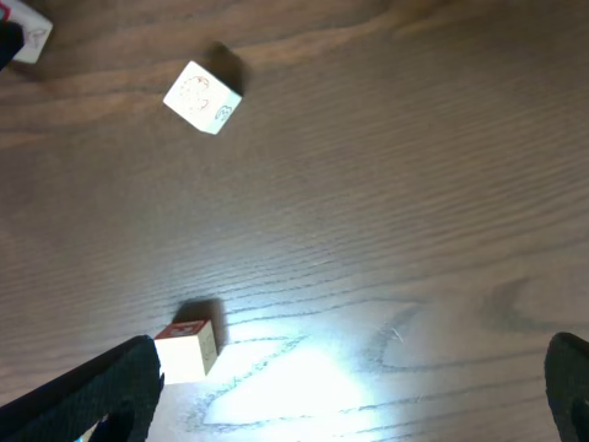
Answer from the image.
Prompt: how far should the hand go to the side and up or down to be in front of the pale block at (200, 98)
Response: 3.4 inches left; 1.5 inches up

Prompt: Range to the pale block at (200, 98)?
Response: 9.2 inches

